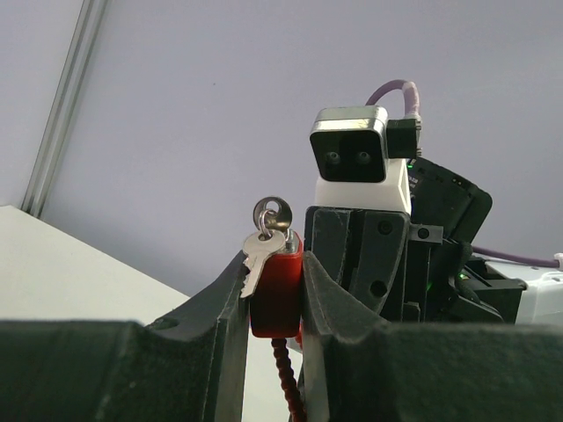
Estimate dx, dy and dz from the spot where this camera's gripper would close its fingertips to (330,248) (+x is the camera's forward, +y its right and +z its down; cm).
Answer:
(3.3, 2.9, -0.1)

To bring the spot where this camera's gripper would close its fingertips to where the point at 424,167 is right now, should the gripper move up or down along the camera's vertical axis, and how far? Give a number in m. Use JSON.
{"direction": "up", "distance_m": 0.053}

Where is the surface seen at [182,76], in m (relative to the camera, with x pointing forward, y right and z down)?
(0.622, -0.185, -0.255)

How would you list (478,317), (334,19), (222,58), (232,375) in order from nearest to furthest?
(232,375)
(478,317)
(334,19)
(222,58)

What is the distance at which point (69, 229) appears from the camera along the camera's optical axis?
2.333ft

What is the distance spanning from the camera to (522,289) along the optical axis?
0.854 ft

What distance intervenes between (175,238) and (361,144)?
1.893 feet

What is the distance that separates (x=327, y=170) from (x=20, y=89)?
619mm

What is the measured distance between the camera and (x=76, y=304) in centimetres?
49.7

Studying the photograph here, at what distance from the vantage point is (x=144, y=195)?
2.229 feet

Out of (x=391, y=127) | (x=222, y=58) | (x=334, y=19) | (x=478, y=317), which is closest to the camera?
(x=391, y=127)

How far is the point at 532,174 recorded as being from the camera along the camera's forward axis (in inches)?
23.02

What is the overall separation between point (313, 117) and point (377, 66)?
13.6 centimetres

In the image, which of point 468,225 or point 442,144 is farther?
point 442,144

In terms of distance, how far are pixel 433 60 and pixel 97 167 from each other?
0.653 metres

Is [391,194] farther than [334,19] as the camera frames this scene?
No

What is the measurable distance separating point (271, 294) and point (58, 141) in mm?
718

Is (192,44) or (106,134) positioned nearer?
(192,44)

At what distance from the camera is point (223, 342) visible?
0.074 meters

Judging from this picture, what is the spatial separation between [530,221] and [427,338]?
712mm

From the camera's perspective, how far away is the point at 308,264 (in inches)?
5.00

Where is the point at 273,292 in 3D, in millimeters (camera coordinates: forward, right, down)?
(116, -4, 26)

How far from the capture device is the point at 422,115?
1.922 ft

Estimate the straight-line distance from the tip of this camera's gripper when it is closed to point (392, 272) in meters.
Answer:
0.061

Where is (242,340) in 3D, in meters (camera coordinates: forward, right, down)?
(0.109, -0.013, 0.040)

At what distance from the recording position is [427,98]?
1.898ft

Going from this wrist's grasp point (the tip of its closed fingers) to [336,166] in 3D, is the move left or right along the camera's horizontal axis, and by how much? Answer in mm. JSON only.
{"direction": "right", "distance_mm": 34}
